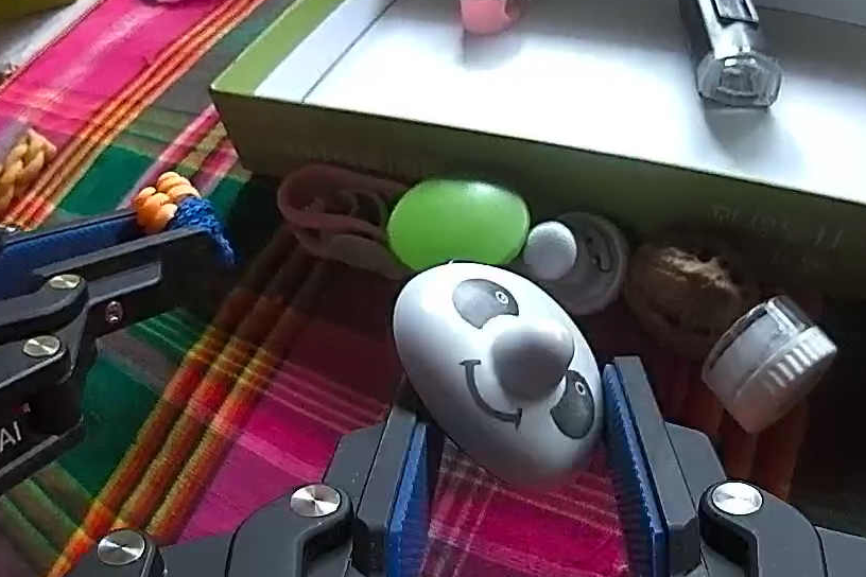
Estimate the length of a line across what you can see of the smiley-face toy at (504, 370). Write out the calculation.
True span ≈ 4.3 cm
Edges: (412, 278), (590, 456)
Apparent span = √((590 - 412)² + (456 - 278)²) = 252 px
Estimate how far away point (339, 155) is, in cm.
18.5
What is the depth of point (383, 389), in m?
0.155
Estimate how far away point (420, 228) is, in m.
0.149
